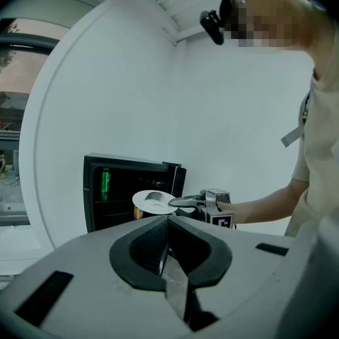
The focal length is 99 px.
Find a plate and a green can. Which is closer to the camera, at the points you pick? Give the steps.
Plate: pixel (154, 201), depth ≈ 30.7 cm
Green can: pixel (104, 180), depth ≈ 40.8 cm
Compare the depths: 30.7 < 40.8
Closer: plate
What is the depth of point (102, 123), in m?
0.526
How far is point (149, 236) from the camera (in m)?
0.076
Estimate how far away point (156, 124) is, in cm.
80.2
